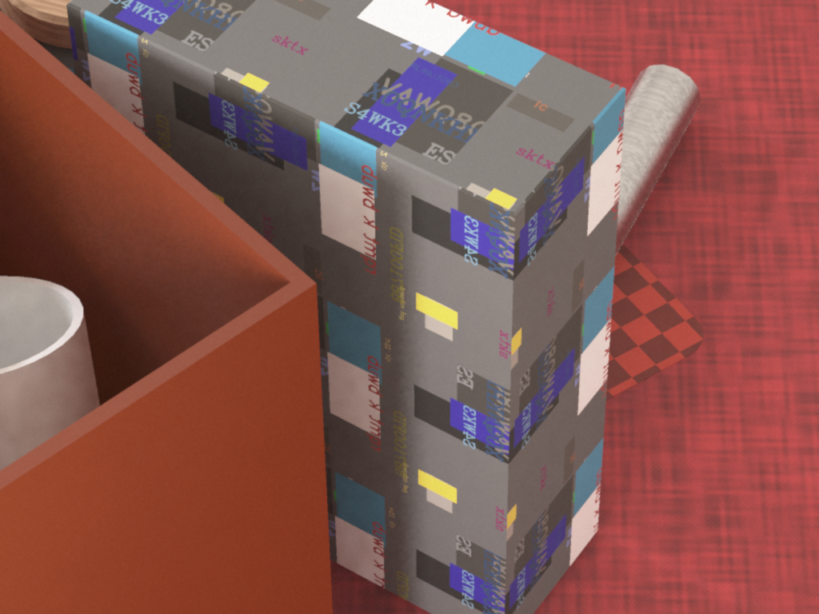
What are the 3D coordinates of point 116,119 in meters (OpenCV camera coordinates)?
(-0.086, -0.055, 0.875)

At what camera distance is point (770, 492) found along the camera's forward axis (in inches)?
41.69

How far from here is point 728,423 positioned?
108.0cm

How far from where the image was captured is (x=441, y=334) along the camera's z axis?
909 millimetres

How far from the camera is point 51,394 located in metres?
0.904

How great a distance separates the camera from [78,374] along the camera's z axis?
914 millimetres

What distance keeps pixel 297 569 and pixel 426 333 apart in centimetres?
8.4

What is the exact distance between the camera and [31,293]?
947mm

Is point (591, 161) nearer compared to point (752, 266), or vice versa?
point (591, 161)

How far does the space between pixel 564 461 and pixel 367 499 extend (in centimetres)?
6.9

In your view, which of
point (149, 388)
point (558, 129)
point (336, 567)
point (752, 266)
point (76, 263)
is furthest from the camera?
point (752, 266)

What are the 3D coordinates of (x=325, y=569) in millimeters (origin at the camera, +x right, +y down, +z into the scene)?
(-26, 82, 932)

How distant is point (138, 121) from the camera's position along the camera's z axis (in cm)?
92.7

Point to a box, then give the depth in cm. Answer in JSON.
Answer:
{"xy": [410, 259], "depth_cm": 89.2}

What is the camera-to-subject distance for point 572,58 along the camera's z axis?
1.205m

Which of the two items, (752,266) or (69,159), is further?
(752,266)

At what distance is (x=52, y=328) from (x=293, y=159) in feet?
0.360

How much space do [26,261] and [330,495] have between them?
130mm
